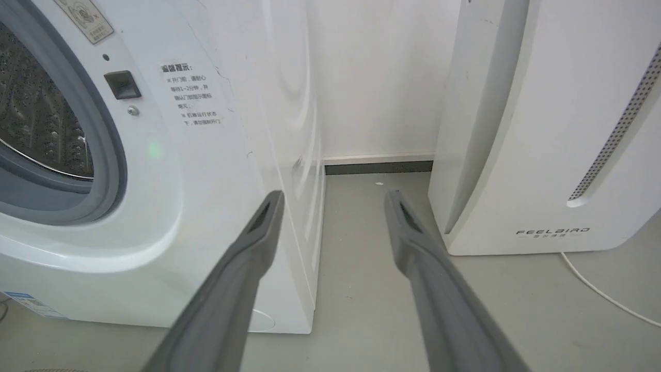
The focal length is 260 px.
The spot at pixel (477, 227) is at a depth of 50.3 cm.
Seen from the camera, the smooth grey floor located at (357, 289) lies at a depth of 55.5 cm.
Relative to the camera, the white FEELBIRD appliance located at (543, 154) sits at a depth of 37.6 cm.
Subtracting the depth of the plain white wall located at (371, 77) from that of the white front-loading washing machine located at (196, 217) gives -38.8 cm.
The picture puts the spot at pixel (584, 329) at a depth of 44.4 cm.
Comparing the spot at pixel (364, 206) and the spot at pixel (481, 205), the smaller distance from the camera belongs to the spot at pixel (481, 205).
